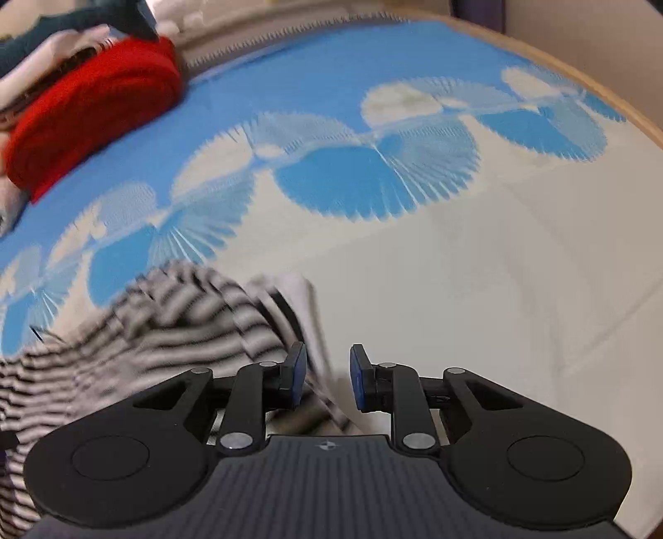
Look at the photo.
Find a red knitted garment and give the pixel. (91, 111)
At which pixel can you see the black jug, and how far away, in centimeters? I can't find the black jug in this picture.
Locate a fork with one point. I don't see any fork in this image.
